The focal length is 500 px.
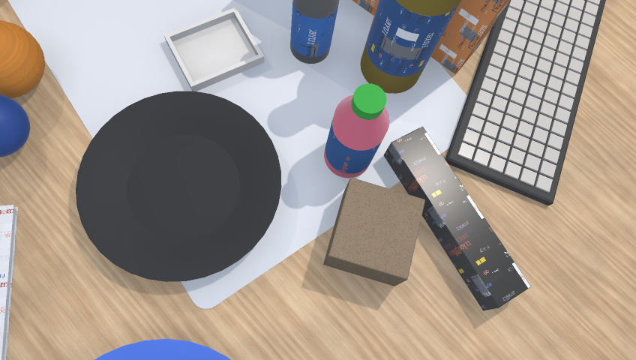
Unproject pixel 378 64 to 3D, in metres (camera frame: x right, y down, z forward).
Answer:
(0.068, -0.131, 0.564)

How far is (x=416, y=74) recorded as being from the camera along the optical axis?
22.78 inches

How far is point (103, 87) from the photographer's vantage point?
1.893 ft

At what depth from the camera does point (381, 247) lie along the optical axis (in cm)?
48.8

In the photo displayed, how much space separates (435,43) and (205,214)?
0.304 m

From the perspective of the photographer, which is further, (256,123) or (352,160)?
(256,123)

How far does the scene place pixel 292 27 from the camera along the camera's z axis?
572mm

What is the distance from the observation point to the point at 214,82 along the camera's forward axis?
0.589 meters

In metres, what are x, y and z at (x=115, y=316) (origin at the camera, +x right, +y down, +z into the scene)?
(-0.202, 0.136, 0.500)

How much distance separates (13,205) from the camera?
0.517 meters

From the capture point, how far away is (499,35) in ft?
2.068

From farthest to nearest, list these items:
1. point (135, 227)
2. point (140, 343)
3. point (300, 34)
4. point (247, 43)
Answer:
point (247, 43), point (300, 34), point (135, 227), point (140, 343)

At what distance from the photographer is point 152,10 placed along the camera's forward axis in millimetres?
616

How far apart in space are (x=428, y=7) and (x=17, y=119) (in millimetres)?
421

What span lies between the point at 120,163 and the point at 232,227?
14.2 centimetres

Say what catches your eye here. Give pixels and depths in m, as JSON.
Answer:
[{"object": "box", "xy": [375, 232], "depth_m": 0.493}, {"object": "plate", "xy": [178, 186], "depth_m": 0.543}, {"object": "keyboard", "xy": [527, 95], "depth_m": 0.609}, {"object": "bottle", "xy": [357, 131], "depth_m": 0.466}]

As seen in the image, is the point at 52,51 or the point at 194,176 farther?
the point at 52,51

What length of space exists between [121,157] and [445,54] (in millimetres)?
396
